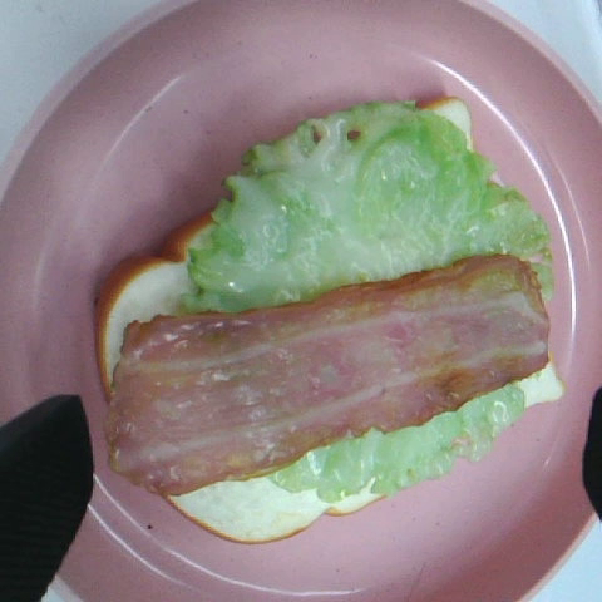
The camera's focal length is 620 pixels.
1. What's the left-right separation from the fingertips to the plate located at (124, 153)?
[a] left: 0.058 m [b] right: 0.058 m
[a]
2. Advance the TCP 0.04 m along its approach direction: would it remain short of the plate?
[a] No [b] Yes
[b]
